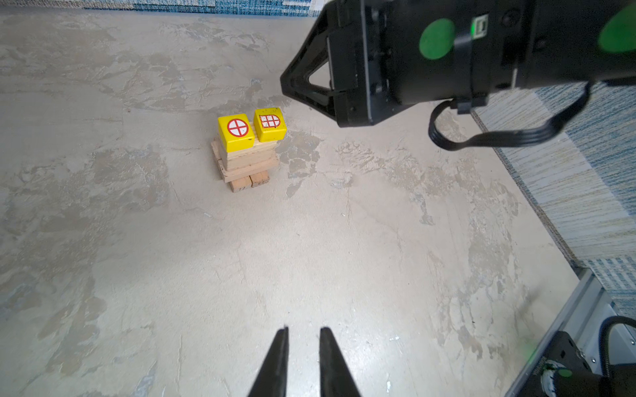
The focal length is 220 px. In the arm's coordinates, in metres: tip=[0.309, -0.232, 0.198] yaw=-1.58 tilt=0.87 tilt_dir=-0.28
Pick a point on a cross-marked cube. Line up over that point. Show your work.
Cross-marked cube: at (237, 132)
Where the gripper would land: (254, 296)
Gap right in the picture ≈ -0.036 m
Gap up in the picture ≈ 0.146 m
Picture right, in the arm's axes = (cos(yaw), sin(yaw)) = (cos(-1.58), sin(-1.58)) = (-0.009, -1.000)
Picture up, in the arm's axes = (-sin(yaw), cos(yaw)) = (1.000, -0.009)
Move = gap right × picture right + gap up × picture up = -0.036 × (-0.009, -1.000) + 0.146 × (1.000, -0.009) = (0.146, 0.035) m
Target = tip + move = (0.309, -0.232) + (0.146, 0.035) = (0.455, -0.197) m
Length of the move = √(0.146² + 0.035²) = 0.150 m
Lined up already (within 0.02 m)? 0.150 ≥ 0.02, so no
